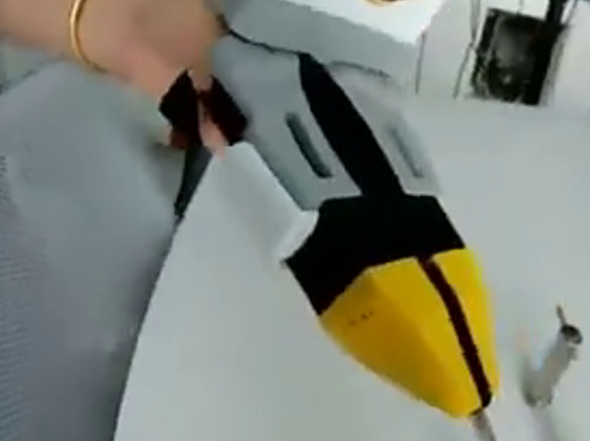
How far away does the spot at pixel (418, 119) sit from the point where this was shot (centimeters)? 50.4 cm.
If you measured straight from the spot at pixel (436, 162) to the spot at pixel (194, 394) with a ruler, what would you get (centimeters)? 30.9 cm.
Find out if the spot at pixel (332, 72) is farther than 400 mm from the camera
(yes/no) No.
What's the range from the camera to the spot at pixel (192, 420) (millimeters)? 240 mm.
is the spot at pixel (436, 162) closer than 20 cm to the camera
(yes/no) No.
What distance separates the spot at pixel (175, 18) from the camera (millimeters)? 161 mm.
